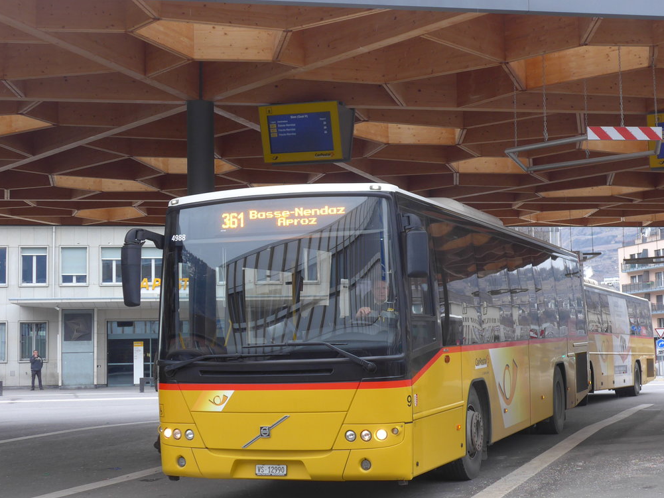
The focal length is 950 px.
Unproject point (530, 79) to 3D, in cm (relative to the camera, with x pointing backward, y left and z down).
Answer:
(-1401, -294, -252)

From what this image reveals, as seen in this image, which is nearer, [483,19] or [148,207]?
[483,19]

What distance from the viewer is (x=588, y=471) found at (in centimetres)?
1092

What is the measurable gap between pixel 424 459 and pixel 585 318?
1074 cm

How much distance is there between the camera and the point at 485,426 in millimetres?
10983

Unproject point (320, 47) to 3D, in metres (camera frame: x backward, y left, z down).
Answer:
(-12.09, 0.15, -2.57)

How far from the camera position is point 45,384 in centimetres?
4732

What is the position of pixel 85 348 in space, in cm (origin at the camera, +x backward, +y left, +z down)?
(-4789, 1242, 501)

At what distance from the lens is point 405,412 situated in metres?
8.42

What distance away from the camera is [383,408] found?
8.36 metres

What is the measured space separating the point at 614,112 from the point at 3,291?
39.2 metres

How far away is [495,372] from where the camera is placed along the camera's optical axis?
11.5 meters

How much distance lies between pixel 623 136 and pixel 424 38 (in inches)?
123

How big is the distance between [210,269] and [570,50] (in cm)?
714

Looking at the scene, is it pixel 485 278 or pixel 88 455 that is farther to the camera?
pixel 88 455

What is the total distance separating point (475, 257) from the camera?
11193 millimetres

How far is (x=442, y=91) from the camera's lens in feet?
48.2

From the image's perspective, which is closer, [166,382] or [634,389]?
[166,382]

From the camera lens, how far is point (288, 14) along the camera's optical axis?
11.0 m

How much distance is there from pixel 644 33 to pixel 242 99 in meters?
5.91

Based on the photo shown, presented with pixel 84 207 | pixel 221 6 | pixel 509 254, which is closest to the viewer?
pixel 221 6

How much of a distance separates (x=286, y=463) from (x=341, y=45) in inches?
216

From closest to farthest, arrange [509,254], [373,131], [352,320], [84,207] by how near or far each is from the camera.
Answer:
[352,320] → [509,254] → [373,131] → [84,207]
